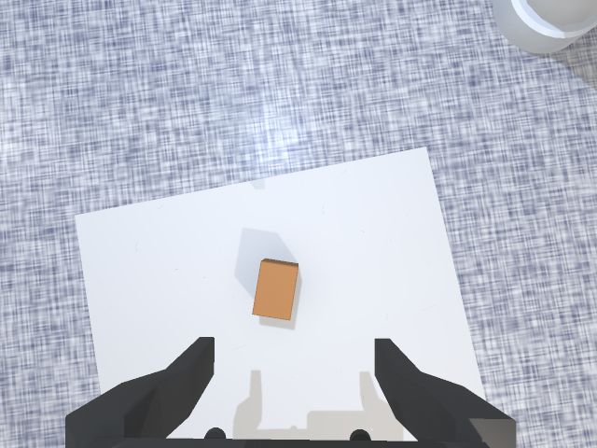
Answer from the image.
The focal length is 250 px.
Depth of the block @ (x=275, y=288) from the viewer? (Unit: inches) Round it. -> Close to 7 in.
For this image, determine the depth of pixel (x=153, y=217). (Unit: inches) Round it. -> It's 9 in away.
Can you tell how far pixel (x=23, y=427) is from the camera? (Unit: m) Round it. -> About 0.21 m.
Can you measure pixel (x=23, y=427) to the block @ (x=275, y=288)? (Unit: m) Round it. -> I get 0.25 m.
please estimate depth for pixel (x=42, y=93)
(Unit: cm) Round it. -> I'd say 23 cm.
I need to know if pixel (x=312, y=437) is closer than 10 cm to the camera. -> no
